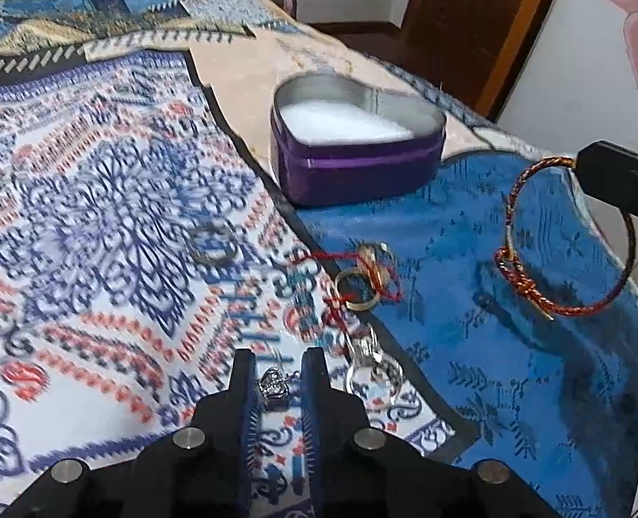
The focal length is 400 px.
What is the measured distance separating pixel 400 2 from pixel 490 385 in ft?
7.54

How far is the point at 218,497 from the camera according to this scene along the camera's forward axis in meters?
0.06

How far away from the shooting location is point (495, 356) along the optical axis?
6.12 inches

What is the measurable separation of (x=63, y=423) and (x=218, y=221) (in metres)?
0.12

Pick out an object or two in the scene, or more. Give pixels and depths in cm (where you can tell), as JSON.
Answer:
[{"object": "bracelet", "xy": [550, 241]}, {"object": "silver clasp", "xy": [370, 359], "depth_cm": 14.8}, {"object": "purple heart-shaped tin", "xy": [355, 146], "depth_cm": 17.8}, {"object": "silver ring", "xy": [213, 248]}, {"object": "small silver charm", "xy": [274, 384], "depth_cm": 13.5}]

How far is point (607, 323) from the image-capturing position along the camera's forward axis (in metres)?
0.18

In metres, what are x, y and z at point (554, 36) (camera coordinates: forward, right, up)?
(0.878, 0.696, 0.630)

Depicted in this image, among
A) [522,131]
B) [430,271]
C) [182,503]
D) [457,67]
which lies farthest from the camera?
[457,67]

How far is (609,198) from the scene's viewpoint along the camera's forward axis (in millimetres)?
108

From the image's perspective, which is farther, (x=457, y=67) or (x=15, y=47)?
(x=457, y=67)

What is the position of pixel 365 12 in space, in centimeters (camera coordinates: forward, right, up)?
(185.1, 27.8, 131.2)

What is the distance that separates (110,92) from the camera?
0.23 meters

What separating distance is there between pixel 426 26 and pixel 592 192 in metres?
2.15

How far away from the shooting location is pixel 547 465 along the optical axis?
12.3 cm

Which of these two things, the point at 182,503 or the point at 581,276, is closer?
the point at 182,503

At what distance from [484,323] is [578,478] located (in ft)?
0.27

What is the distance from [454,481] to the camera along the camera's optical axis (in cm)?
6.6

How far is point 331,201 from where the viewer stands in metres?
0.19
